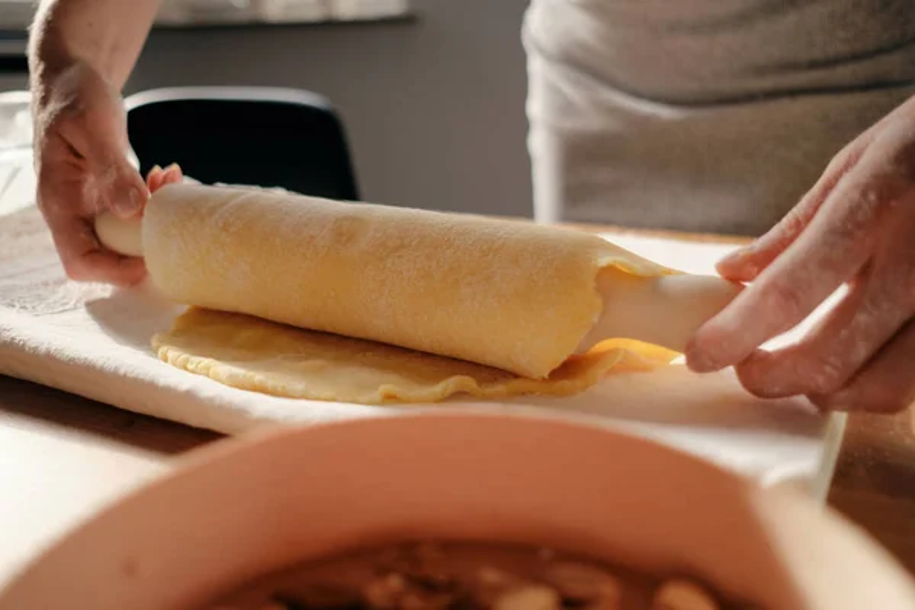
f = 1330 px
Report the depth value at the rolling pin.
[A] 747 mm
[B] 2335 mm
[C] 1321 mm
A
